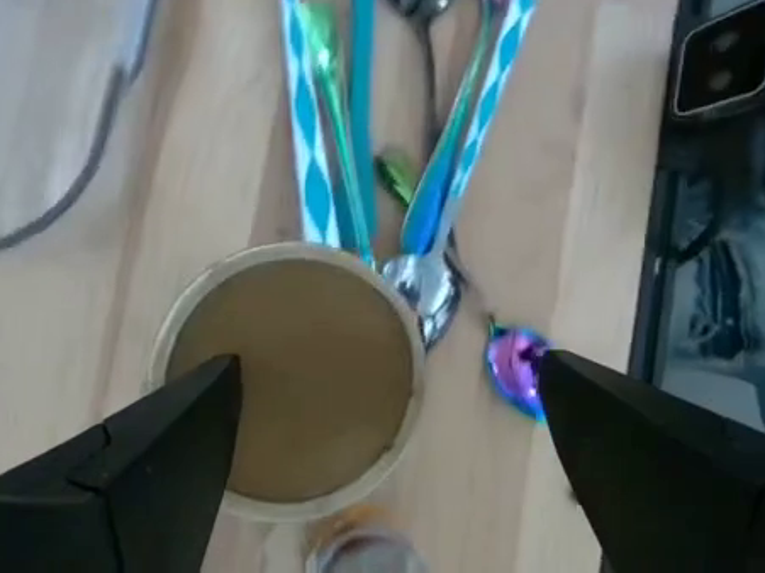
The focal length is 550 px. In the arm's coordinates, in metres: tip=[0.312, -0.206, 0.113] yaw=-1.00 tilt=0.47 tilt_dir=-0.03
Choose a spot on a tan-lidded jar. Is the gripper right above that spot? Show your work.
Tan-lidded jar: at (294, 378)
Going straight down, the gripper lands at: (367, 361)
Error right in the picture ≈ -0.016 m
Error up in the picture ≈ -0.003 m
Picture right, in the arm's axes = (cos(yaw), sin(yaw)) = (cos(-1.00), sin(-1.00)) = (0.540, -0.841)
Picture up, in the arm's axes = (-sin(yaw), cos(yaw)) = (0.841, 0.540)
Move = error right · picture right + error up · picture up = -0.016 · (0.540, -0.841) + (-0.003) · (0.841, 0.540) = (-0.011, 0.012) m
New position = tip + move = (0.312, -0.206) + (-0.011, 0.012) = (0.301, -0.194) m
Distance to move = √((-0.011)² + 0.012²) = 0.016 m
Lined up (within 0.02 m)? 0.016 < 0.02, so yes
